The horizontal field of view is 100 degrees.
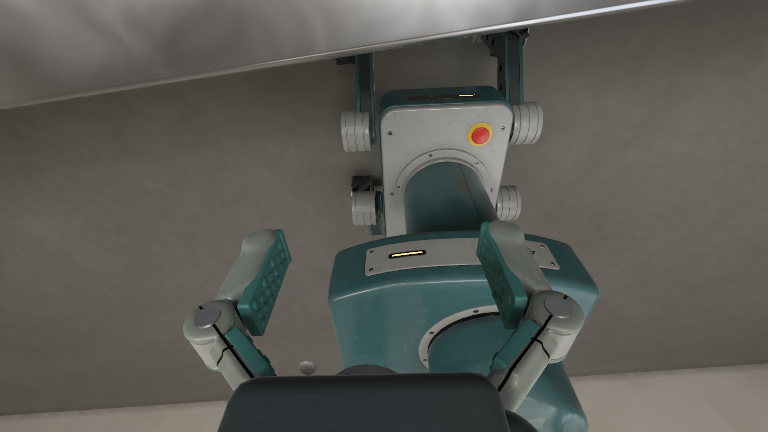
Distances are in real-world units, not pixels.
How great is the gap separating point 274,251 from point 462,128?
0.57 metres

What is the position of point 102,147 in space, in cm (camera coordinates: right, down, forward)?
(-99.0, -24.1, 113.7)

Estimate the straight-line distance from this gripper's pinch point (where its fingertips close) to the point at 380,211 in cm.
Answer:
70.1

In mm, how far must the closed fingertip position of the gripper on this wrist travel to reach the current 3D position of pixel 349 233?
1269

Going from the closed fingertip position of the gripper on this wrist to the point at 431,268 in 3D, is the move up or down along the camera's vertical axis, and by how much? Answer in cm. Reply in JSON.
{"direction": "down", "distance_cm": 4.5}

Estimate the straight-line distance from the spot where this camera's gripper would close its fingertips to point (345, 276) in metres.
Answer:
0.25

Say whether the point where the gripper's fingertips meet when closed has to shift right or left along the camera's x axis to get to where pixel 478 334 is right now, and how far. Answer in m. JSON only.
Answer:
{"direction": "right", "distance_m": 0.098}

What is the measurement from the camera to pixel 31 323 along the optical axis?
5.790 feet

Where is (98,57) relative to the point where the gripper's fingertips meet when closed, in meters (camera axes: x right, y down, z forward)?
(-0.155, -0.095, 0.056)

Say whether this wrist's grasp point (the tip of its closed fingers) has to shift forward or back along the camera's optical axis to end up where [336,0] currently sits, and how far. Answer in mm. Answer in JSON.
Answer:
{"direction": "forward", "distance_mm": 41}

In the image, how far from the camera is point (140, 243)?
1411 mm

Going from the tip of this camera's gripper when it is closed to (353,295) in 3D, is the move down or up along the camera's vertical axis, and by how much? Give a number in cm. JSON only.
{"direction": "down", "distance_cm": 7.4}

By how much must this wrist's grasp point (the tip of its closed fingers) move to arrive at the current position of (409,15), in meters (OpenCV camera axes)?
(0.014, -0.111, 0.045)

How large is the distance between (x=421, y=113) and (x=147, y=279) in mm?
1613

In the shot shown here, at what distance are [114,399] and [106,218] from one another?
1.82 m

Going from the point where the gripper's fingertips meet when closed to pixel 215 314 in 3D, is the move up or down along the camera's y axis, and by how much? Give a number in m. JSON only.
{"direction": "down", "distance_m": 0.017}

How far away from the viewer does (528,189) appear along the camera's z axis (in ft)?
4.09

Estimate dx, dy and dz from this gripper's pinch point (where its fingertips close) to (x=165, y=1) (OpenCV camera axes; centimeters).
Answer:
(-10.8, -11.5, 4.1)

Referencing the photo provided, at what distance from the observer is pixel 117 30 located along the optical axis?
168mm

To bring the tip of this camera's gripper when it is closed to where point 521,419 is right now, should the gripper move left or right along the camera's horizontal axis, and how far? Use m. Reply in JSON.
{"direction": "right", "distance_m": 0.024}
